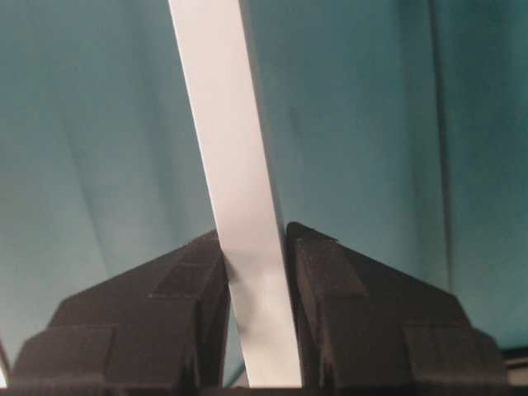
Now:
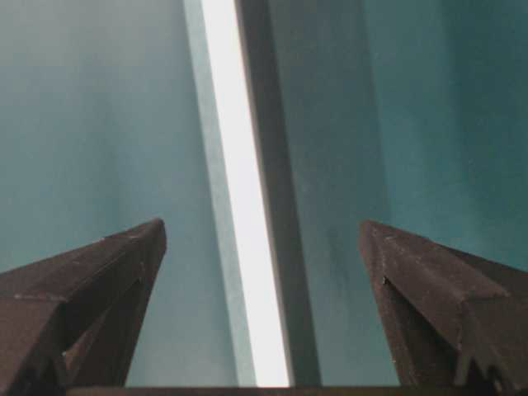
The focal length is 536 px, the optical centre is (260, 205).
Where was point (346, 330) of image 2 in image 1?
[301, 180]
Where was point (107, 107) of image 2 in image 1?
[145, 46]
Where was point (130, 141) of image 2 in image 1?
[162, 68]
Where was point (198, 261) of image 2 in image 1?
hidden
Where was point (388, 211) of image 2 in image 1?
[326, 108]
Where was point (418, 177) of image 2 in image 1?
[343, 87]
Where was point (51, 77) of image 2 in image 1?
[105, 27]
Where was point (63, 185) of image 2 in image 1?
[120, 98]
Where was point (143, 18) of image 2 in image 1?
out of view
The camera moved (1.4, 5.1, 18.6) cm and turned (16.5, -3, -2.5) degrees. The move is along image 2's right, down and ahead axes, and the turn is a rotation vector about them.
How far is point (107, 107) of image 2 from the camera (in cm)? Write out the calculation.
In image 1: (145, 46)
Lens distortion: small
With the camera's turn undone = (145, 46) rotated by (-16.5, 3, 2.5) degrees = (182, 202)
Shift in y = 202 - 107 = 95 px
Pixels from centre = 202 - 205 = -3 px
Depth = (focal length * move down - pixels from centre * move ahead) / shift = (536 * 5.1 - (-3) * 18.6) / 95 = (2733.6 - (-55.8)) / 95 = 2789.4 / 95 = 29.4 cm
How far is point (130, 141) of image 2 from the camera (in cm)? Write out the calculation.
In image 1: (162, 68)
Lens distortion: small
With the camera's turn undone = (162, 68) rotated by (-16.5, 3, 2.5) degrees = (196, 222)
Shift in y = 222 - 141 = 81 px
Pixels from centre = 222 - 205 = 17 px
Depth = (focal length * move down - pixels from centre * move ahead) / shift = (536 * 5.1 - 17 * 18.6) / 81 = (2733.6 - 316.2) / 81 = 2417.4 / 81 = 29.8 cm
